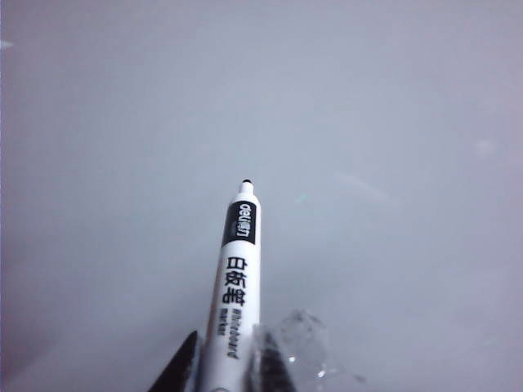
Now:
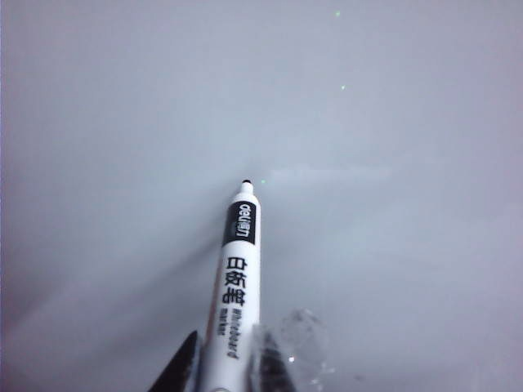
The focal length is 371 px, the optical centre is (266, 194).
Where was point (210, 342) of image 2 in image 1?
on the gripper
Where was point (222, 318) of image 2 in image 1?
on the gripper
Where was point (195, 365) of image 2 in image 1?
on the gripper
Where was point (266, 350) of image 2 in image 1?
on the gripper
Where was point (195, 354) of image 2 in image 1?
on the gripper
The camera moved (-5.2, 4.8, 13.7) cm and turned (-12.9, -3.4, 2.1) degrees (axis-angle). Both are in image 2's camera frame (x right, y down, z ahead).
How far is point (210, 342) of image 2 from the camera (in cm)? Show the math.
Same point in image 1: it moves with the camera, so can't triangulate
Estimated depth ≈ 9.0 cm
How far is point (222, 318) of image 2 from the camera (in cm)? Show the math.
Same point in image 1: it moves with the camera, so can't triangulate
Estimated depth ≈ 9.7 cm
